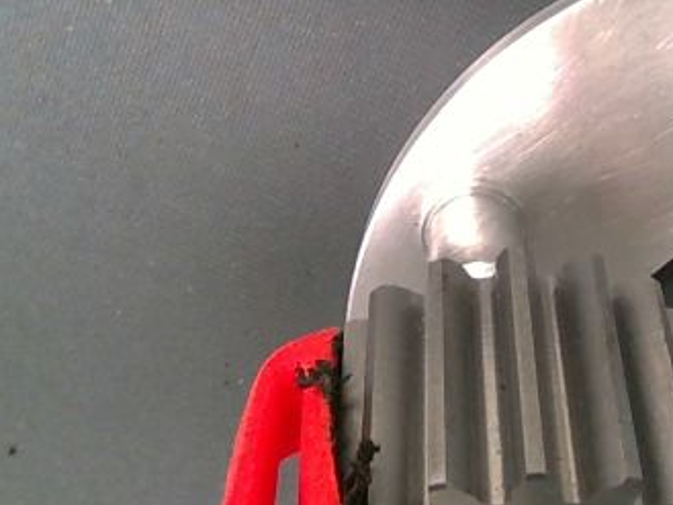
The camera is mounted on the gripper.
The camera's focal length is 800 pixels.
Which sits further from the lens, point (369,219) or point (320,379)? Point (369,219).
